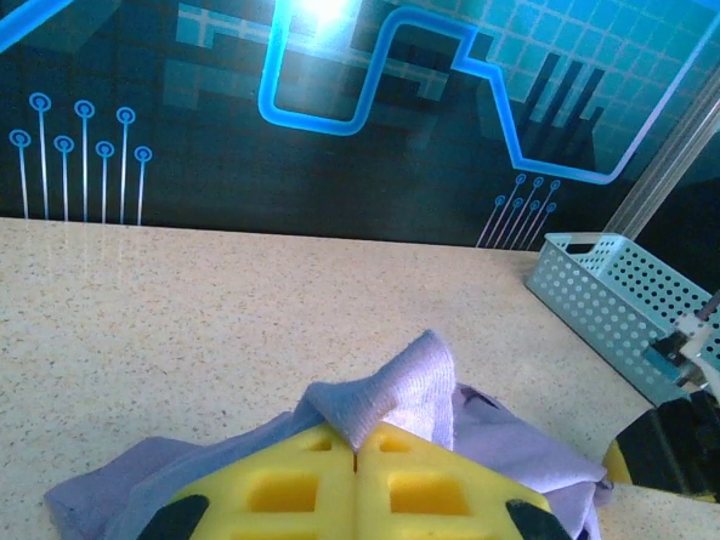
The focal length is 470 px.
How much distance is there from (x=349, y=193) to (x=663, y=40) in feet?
1.562

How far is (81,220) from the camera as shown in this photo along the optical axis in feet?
1.681

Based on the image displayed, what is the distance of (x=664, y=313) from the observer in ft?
2.373

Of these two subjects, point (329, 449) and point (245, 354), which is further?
point (245, 354)

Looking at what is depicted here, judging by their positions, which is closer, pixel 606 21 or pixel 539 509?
pixel 539 509

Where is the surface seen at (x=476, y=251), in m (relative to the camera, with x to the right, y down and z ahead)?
(0.184, -0.029, 0.751)

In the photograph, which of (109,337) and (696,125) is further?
(696,125)

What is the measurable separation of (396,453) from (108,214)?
536 mm

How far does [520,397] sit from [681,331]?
169 mm

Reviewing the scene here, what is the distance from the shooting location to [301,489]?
0.071 m

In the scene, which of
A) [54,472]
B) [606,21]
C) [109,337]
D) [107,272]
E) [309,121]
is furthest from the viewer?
[606,21]

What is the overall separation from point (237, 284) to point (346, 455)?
0.450 metres

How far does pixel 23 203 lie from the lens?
1.576 ft

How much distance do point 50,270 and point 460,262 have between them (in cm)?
51.7

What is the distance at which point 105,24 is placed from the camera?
41.7 centimetres

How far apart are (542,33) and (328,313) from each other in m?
0.427

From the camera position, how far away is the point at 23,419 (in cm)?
31.5

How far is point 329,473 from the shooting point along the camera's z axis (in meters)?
0.070

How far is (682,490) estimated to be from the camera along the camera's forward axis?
1.078 feet

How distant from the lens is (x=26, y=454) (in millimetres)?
298

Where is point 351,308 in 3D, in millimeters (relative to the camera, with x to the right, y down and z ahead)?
(-10, 44, 532)

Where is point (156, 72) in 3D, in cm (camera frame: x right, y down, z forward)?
(-19.9, -19.3, 45.4)

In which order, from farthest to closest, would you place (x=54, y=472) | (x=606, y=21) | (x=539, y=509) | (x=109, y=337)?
1. (x=606, y=21)
2. (x=109, y=337)
3. (x=54, y=472)
4. (x=539, y=509)
